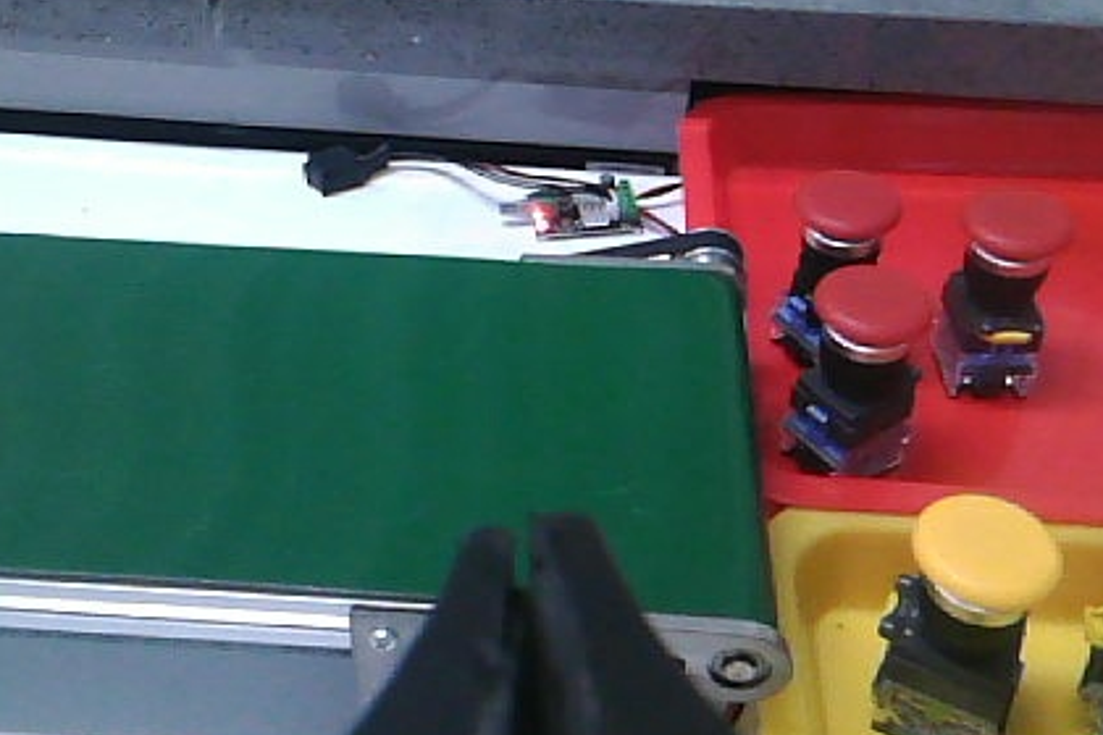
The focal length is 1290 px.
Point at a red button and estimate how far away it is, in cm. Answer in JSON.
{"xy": [846, 203], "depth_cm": 46.4}
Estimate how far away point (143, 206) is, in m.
0.60
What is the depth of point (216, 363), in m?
0.41
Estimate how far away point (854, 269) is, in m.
0.43
